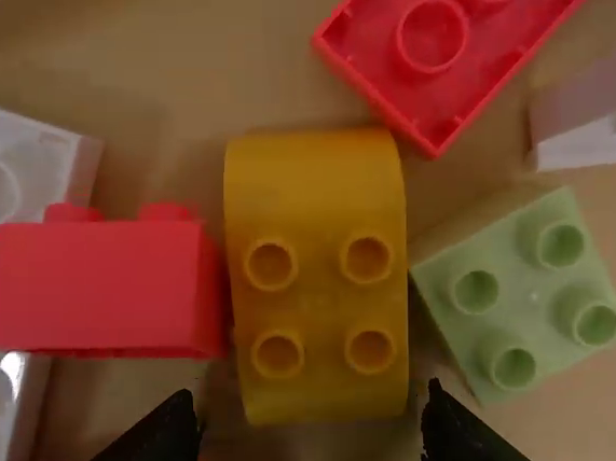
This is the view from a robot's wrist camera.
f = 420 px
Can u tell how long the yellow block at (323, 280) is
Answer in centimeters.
5.7 centimeters

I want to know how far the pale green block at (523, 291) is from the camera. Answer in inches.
3.0 inches

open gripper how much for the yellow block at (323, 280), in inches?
1.2 inches

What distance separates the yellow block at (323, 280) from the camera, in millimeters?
74 millimeters

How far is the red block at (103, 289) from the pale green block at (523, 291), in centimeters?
7.2 centimeters

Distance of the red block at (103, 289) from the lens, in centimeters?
6.6 centimeters

